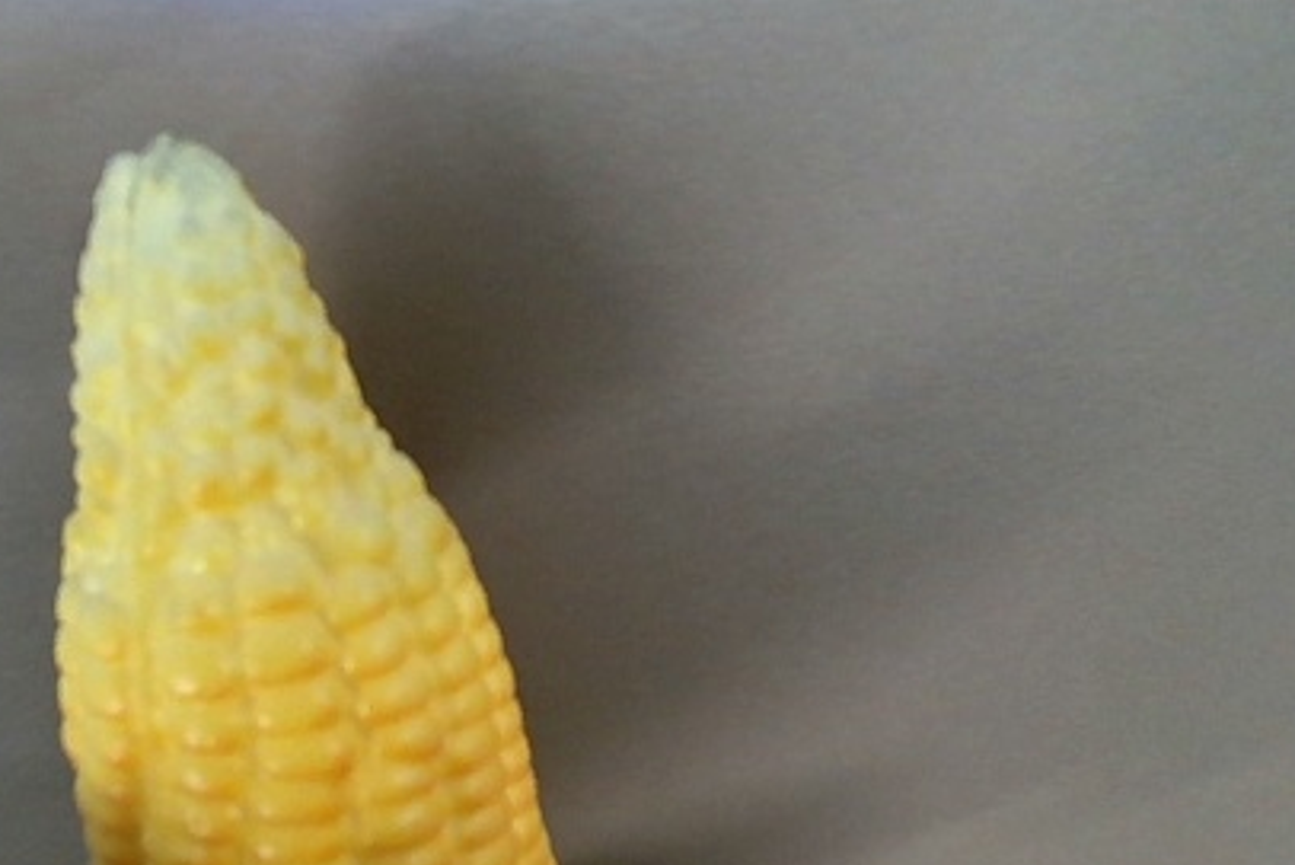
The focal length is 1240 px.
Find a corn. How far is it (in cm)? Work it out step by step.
Pixel: (295, 742)
Opposite edges: (76, 760), (505, 662)
Apparent size = √((505 − 76)² + (760 − 662)²) = 440 px
Real size ≈ 3.9 cm
Distance from the camera = focal length × real size / apparent size = 1240 × 3.9 / 440 = 11.0 cm
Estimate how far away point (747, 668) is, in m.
0.15
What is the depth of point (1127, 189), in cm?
13.2
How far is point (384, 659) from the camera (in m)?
0.10
